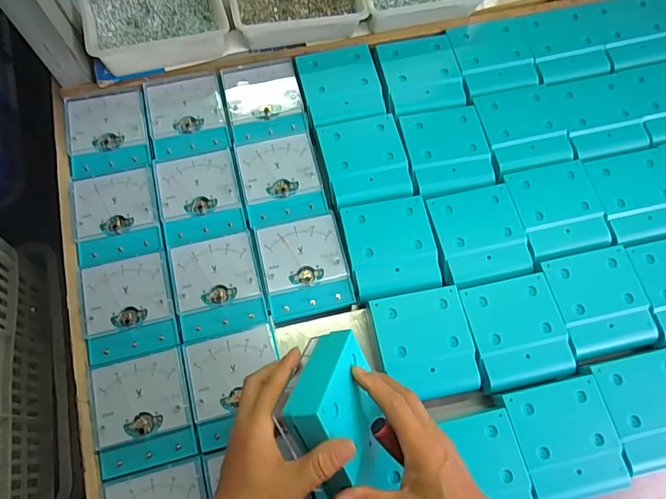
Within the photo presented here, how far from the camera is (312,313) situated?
501 mm

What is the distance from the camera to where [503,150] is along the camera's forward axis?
56.1 centimetres

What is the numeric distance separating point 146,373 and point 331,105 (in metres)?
0.392

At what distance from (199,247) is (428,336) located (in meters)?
0.278

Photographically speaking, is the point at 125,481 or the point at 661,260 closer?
the point at 125,481

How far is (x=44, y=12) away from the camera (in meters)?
0.451

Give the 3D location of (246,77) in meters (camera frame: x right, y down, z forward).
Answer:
(-0.118, -0.231, 0.579)

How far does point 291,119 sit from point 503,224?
11.55 inches

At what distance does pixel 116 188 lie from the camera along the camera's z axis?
51.9 centimetres

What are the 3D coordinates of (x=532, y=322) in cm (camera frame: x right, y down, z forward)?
(21.6, 8.0, 49.7)

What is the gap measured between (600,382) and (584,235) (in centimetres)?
16.5

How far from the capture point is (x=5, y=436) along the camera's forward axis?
1.658ft

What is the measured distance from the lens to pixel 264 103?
56.8 cm

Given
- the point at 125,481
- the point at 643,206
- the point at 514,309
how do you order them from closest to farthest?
the point at 125,481, the point at 514,309, the point at 643,206

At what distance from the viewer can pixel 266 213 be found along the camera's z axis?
0.525 m

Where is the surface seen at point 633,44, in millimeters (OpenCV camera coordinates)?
(404, -277, 620)

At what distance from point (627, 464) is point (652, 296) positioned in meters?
0.182

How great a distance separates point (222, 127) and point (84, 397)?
35.5cm

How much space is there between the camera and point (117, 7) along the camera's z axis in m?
0.550

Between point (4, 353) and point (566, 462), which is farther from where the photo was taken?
point (4, 353)

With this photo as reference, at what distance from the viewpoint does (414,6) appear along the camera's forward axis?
573 millimetres

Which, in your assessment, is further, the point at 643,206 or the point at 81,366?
the point at 643,206

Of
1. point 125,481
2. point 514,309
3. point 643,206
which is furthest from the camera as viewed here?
point 643,206
